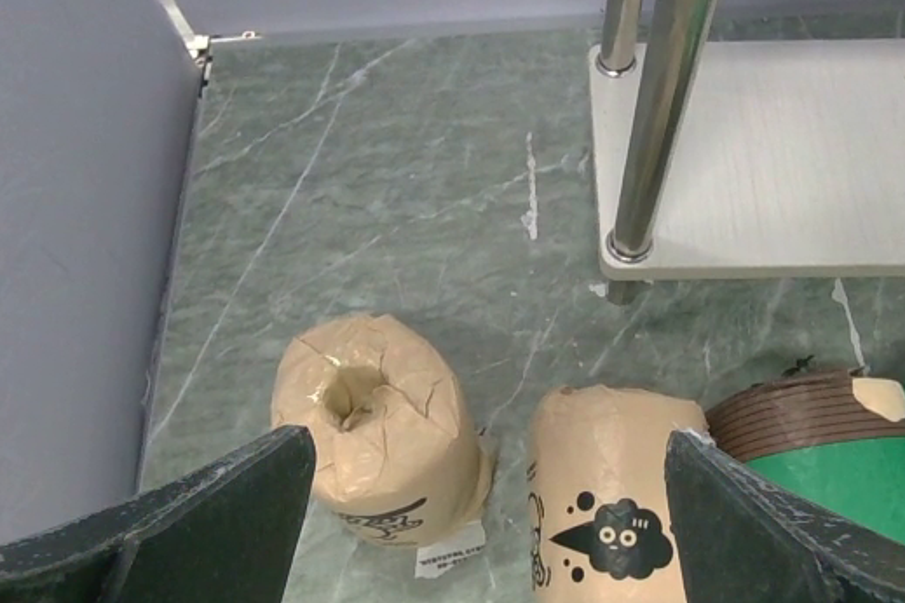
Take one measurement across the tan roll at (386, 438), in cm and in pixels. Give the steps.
Actual size ~ 15.0 cm
Edges: (320, 326), (445, 537)
Size in pixels = sqrt((445 - 320)**2 + (537 - 326)**2) = 245 px
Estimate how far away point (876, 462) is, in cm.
35.0
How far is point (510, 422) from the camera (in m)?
0.469
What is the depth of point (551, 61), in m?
0.598
